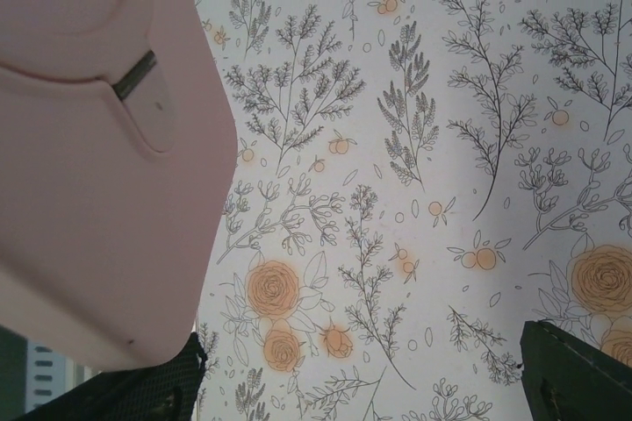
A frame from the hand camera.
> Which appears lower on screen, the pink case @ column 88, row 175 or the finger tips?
the finger tips
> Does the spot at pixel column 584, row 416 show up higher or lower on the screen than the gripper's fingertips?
lower
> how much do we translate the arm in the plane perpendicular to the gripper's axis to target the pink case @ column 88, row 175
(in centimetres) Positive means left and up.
(4.3, 5.2)
